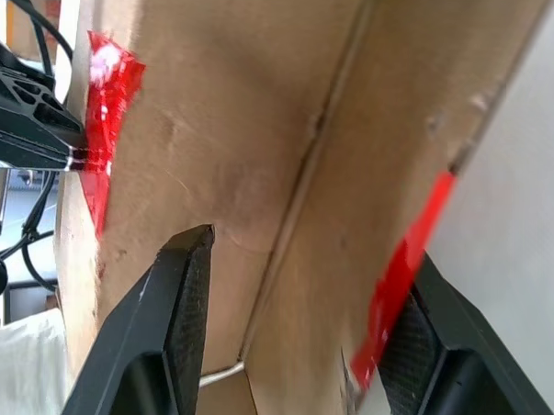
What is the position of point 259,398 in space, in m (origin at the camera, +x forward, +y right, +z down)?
(0.143, -0.007, 0.076)

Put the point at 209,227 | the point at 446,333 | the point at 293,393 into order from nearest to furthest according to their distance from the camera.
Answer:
the point at 446,333 → the point at 209,227 → the point at 293,393

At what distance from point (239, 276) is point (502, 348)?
83 millimetres

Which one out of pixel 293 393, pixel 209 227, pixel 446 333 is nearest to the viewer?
pixel 446 333

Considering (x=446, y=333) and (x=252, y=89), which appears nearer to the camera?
(x=446, y=333)

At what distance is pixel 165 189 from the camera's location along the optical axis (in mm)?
92

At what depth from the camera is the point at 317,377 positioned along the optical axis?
4.04 inches

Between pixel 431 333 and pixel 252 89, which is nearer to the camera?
pixel 431 333

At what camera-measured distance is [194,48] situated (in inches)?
2.99

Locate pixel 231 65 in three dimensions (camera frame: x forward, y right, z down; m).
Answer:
(0.083, -0.011, -0.033)

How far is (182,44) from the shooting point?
74mm

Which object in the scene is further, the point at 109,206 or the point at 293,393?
the point at 293,393

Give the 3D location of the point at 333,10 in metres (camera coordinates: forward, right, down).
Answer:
(0.090, 0.014, -0.050)

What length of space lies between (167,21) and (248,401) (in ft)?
0.460

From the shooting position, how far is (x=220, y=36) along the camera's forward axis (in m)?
0.078

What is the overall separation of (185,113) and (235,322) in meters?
0.089

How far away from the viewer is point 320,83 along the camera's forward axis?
0.100 metres

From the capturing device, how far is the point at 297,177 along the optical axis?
117 millimetres

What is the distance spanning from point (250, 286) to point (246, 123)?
64 mm

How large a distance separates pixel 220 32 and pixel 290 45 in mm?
20

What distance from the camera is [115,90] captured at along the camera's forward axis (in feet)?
0.260

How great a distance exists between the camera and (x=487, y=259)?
0.080 metres
